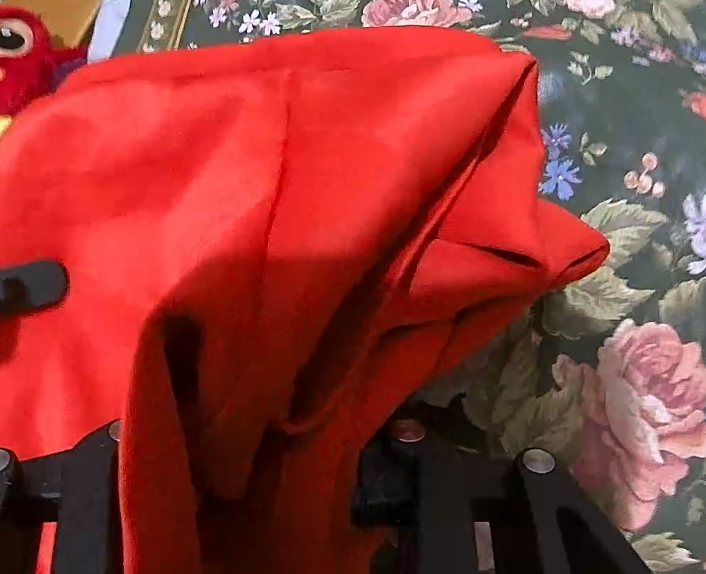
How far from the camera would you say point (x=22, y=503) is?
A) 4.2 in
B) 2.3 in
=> B)
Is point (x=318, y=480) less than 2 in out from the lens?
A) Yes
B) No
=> B)
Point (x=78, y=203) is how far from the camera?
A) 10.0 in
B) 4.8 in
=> B)
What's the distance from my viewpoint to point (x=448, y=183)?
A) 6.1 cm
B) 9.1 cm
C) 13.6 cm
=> B)
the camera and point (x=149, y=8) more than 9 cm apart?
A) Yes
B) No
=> A)
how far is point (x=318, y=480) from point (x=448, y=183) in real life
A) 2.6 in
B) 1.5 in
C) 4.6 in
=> A)
